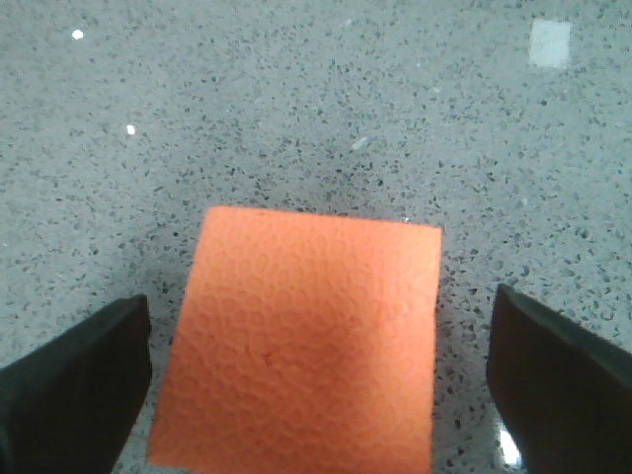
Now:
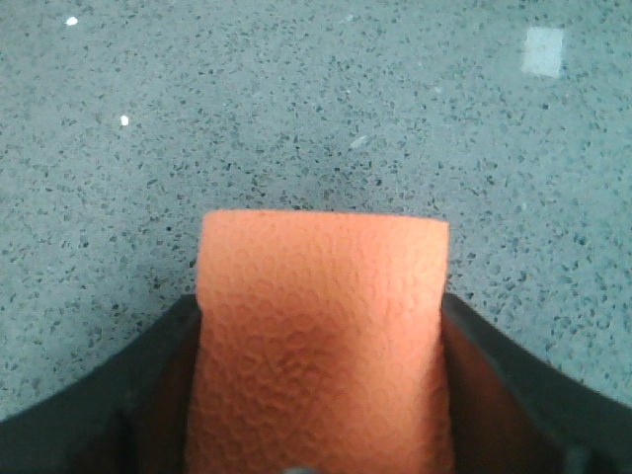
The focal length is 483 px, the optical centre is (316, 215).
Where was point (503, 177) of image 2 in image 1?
[503, 173]
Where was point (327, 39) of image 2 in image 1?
[326, 44]
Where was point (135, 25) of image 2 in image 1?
[139, 36]
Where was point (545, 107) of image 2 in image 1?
[544, 103]
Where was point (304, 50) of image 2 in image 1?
[304, 55]
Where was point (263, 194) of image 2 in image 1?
[266, 197]
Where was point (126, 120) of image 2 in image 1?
[132, 130]
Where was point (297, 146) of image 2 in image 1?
[299, 149]
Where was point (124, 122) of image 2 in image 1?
[131, 132]
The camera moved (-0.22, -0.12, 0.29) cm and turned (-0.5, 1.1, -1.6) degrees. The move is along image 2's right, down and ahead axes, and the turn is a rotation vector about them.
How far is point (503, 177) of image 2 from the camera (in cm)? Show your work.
Match in image 1: (503, 173)
Lens distortion: small
Without the rotation = (503, 173) rotated by (0.5, -1.1, 1.6) degrees = (494, 174)
Parallax in x = 494 − 503 = -9 px, too small to triangulate
Depth ≈ 18.2 cm
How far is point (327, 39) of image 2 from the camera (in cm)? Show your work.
Match in image 1: (326, 44)
Lens distortion: small
Without the rotation = (326, 44) rotated by (0.5, -1.1, 1.6) degrees = (322, 40)
Parallax in x = 322 − 327 = -5 px, too small to triangulate
Depth ≈ 21.2 cm
